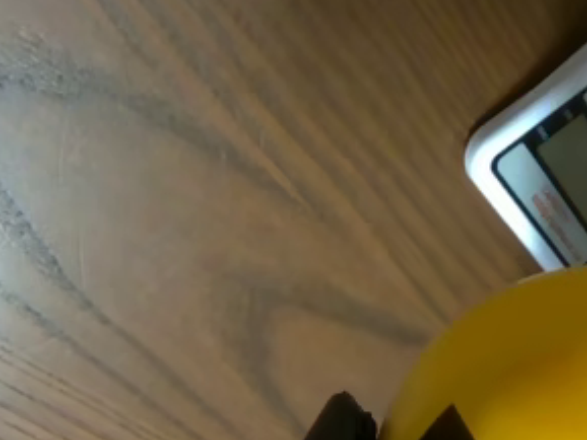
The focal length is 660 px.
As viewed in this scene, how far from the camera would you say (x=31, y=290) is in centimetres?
21.6

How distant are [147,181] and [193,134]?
0.066ft

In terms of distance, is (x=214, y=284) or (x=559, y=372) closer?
(x=559, y=372)

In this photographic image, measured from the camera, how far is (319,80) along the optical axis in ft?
0.669

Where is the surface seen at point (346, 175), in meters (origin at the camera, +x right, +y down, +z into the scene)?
(0.018, -0.015, 0.221)

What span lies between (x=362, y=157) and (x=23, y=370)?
129 millimetres

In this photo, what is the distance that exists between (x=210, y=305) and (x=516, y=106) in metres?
0.123

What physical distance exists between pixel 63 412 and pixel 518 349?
19.6 centimetres

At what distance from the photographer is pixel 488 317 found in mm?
88

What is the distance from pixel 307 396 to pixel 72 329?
90mm

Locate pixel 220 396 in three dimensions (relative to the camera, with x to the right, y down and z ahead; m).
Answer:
(-0.026, 0.065, 0.251)

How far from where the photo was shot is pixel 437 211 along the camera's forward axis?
0.772ft

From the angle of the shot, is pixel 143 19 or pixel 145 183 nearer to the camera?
pixel 143 19

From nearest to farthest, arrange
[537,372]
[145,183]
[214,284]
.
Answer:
[537,372]
[145,183]
[214,284]

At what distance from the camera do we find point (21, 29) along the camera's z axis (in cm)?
18.2

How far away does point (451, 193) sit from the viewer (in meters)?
0.233

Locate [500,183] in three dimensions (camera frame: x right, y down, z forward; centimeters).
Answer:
(7.1, -1.2, 21.7)

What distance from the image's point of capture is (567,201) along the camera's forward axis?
22.6 centimetres

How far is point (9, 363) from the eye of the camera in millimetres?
226

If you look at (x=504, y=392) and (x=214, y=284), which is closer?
(x=504, y=392)

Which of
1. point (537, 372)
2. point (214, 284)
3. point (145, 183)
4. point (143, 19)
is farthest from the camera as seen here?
point (214, 284)

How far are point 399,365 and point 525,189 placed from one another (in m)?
0.090

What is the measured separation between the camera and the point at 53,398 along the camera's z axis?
0.236 m
